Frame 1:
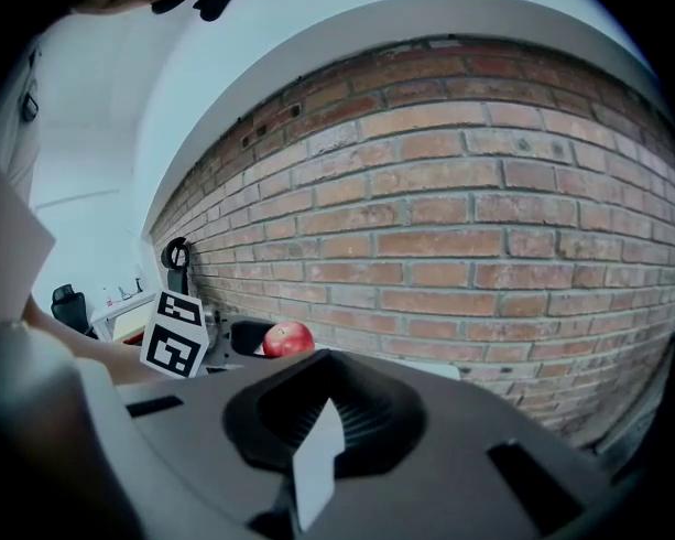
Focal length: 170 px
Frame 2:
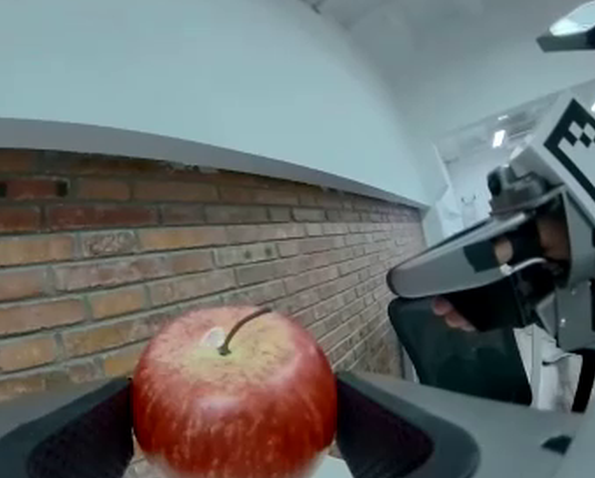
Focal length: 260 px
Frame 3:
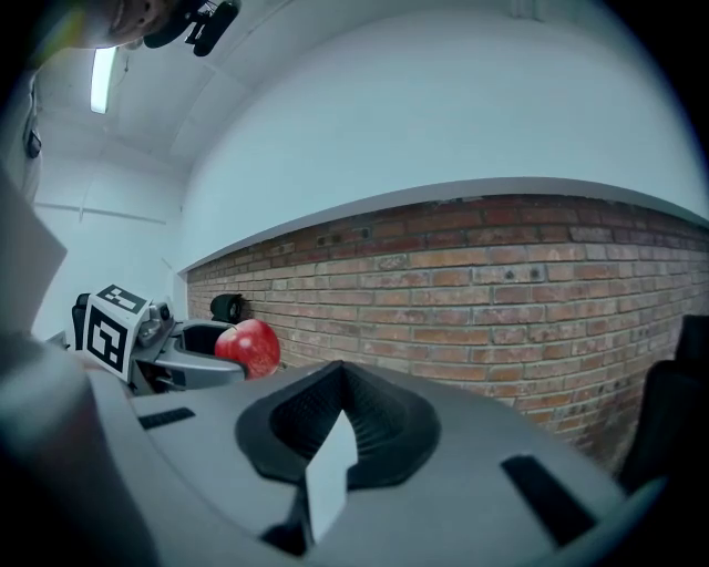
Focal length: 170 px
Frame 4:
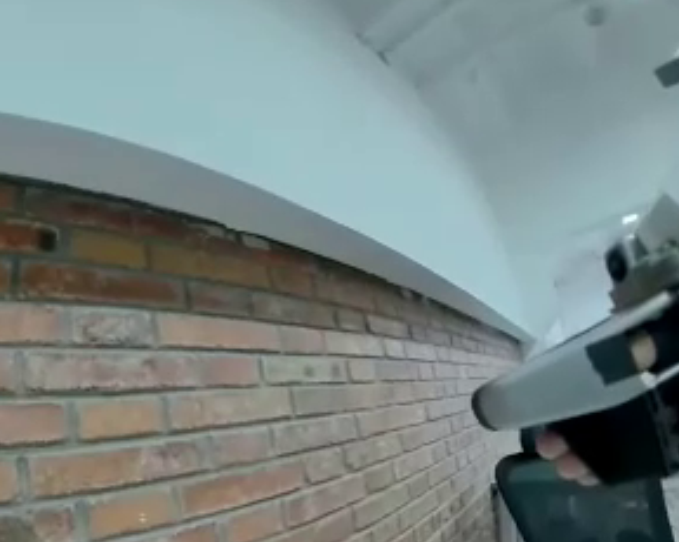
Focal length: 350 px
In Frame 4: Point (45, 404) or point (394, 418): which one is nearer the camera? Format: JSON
{"estimate": "point (45, 404)"}

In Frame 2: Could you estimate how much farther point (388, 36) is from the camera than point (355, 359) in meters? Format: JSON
{"estimate_m": 1.277}

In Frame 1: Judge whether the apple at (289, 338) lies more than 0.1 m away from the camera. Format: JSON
{"estimate": true}

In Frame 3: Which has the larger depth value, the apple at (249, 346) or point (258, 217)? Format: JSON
{"estimate": "point (258, 217)"}

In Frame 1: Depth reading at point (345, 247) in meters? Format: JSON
{"estimate_m": 0.345}

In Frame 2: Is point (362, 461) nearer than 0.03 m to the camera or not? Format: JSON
{"estimate": false}

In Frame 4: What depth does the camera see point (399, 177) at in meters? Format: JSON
{"estimate_m": 1.041}

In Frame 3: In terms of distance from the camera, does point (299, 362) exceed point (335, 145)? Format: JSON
{"estimate": true}

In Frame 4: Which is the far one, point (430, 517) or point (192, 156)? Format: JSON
{"estimate": "point (430, 517)"}

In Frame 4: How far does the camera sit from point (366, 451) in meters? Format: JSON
{"estimate_m": 0.670}

